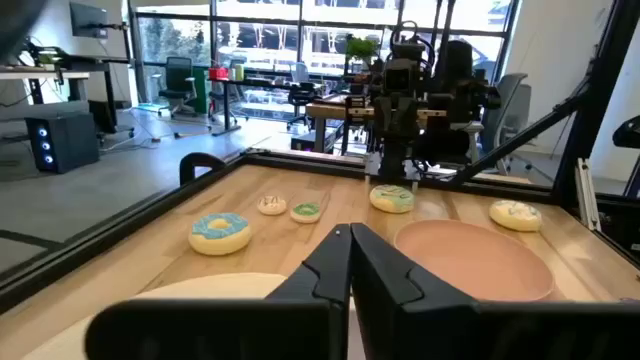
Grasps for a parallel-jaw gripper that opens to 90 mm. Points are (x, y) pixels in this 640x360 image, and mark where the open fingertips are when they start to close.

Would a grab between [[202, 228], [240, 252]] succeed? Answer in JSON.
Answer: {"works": true}

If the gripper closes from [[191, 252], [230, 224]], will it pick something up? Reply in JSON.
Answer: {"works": true}

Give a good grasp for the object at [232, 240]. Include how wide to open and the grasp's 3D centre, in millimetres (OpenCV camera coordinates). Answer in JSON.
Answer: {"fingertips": [[186, 243], [253, 237]], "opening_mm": 90, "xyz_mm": [-141, 79, 449]}

